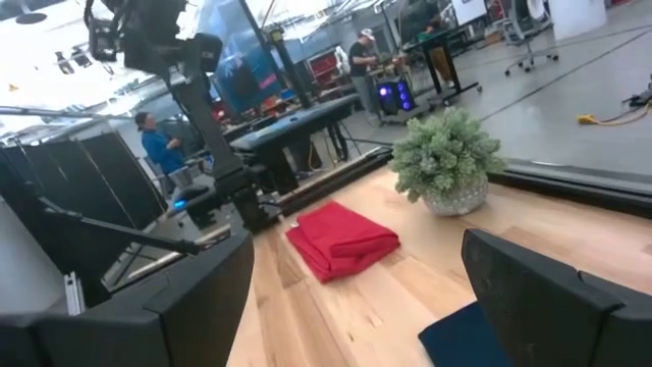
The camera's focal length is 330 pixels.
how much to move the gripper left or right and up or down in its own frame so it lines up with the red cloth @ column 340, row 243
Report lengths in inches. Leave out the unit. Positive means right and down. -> [0.3, 7.3]
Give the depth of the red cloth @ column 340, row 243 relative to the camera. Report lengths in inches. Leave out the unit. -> 18.5
